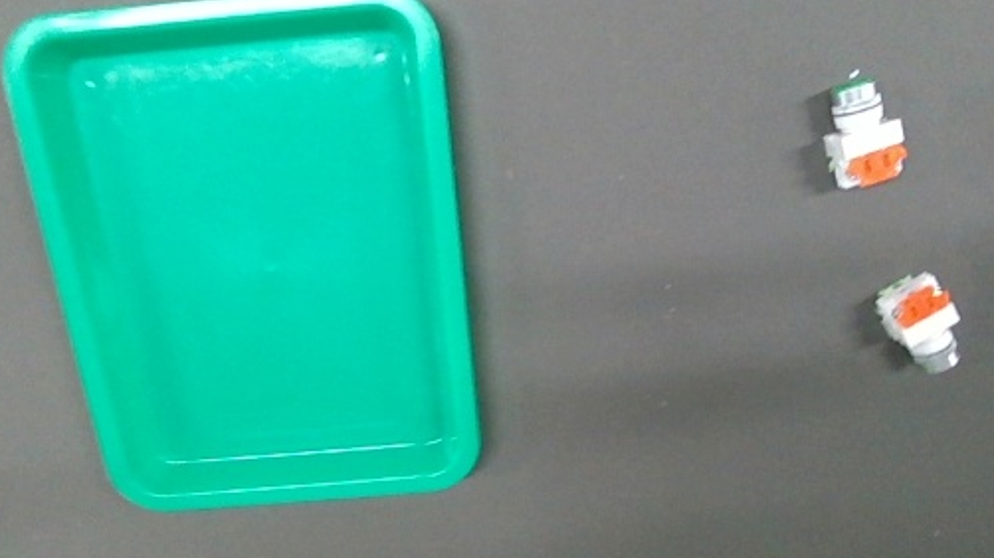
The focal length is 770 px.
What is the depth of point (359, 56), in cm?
48.1
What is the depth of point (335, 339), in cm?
53.7
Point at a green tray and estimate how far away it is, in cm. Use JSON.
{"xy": [238, 161], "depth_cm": 50.1}
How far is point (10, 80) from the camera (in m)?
0.46
